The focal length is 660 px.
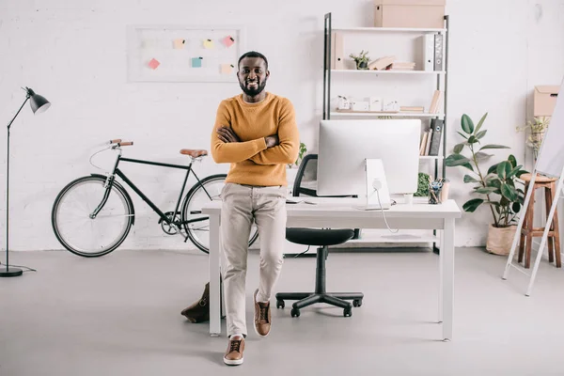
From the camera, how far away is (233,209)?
300cm

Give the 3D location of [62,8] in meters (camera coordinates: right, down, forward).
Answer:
(-1.74, -1.42, 5.25)

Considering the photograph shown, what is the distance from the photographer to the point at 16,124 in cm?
532

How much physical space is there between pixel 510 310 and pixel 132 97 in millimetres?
3301

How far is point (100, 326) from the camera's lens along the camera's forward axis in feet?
11.2

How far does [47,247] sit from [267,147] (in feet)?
10.3

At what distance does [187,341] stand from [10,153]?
9.73 feet

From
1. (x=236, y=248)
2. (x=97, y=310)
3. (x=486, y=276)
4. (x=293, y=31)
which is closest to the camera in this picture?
(x=236, y=248)

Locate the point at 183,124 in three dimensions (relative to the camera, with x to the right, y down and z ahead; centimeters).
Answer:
(-80, -52, 538)

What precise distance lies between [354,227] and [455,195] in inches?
103

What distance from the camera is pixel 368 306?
3756 millimetres

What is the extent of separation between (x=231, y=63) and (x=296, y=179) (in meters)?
1.73

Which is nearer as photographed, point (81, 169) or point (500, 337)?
point (500, 337)

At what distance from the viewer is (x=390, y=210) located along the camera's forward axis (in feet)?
10.3

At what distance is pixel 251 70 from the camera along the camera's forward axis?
2992 millimetres

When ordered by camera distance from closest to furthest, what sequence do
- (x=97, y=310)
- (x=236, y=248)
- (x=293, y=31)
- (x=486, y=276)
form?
(x=236, y=248) < (x=97, y=310) < (x=486, y=276) < (x=293, y=31)

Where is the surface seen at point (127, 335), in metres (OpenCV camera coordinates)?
(-0.77, 0.73, 3.27)

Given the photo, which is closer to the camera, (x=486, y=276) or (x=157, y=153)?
(x=486, y=276)

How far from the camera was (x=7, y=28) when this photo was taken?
5250 millimetres

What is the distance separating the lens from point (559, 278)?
4.46 m

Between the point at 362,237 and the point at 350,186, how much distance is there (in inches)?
82.0

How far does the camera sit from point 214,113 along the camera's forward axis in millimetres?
5379

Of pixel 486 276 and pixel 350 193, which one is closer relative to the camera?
pixel 350 193
